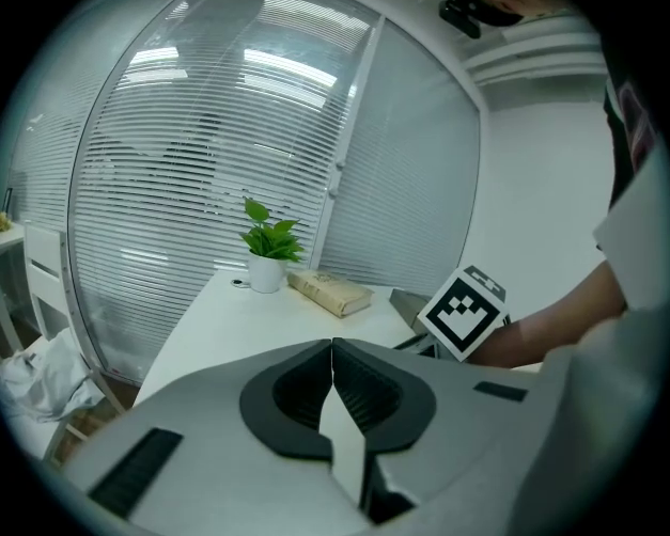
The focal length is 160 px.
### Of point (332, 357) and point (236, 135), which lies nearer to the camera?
Point (332, 357)

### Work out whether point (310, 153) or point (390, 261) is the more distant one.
Point (390, 261)

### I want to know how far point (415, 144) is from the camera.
61.9 cm

